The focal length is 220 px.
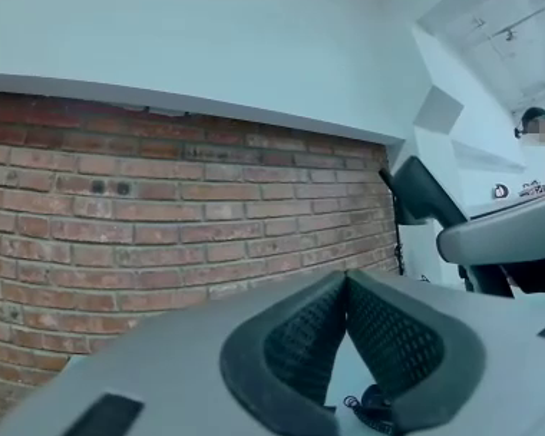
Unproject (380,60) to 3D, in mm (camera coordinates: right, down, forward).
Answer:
(518, -800, 814)

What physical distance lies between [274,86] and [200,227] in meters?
0.473

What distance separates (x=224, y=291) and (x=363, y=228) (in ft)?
1.873

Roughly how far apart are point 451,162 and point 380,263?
680mm

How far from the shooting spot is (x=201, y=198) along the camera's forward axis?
65.6 cm

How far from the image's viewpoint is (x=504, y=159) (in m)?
1.560

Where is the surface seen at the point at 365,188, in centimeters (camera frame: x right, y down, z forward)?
(39.6, -11.8, 87.9)

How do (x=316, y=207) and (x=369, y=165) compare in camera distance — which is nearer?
(x=316, y=207)

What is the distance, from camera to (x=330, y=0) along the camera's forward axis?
2.355 feet

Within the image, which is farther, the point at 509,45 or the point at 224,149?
the point at 509,45

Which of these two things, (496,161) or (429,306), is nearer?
(429,306)

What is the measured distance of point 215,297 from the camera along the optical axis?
0.654m

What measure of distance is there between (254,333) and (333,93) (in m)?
0.811

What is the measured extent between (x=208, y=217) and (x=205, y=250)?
0.305ft

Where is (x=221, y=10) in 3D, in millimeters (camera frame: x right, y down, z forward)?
(-227, -654, 536)

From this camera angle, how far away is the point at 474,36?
46.28 inches

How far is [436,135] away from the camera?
2.765ft

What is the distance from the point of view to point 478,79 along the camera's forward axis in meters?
1.619

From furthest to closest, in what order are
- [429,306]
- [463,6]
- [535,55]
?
[535,55] → [463,6] → [429,306]

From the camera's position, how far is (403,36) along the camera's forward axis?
26.83 inches

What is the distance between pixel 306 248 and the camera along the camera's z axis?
0.764m

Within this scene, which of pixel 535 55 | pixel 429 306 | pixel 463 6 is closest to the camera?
pixel 429 306

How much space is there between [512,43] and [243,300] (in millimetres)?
3821
